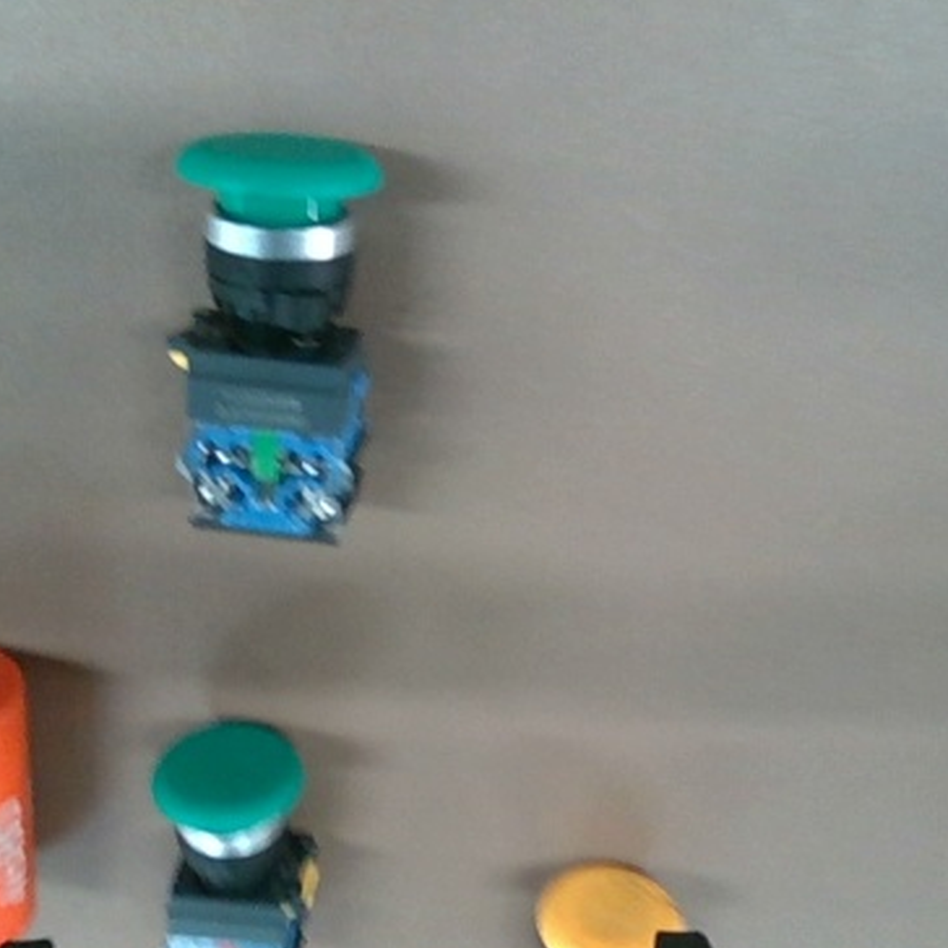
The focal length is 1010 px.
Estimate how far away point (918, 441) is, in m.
0.222
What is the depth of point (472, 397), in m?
0.227
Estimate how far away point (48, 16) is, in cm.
19.8
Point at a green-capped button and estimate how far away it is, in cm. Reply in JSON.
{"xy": [269, 175], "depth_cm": 18.7}
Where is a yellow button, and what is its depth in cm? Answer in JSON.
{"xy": [605, 910], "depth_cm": 27.1}
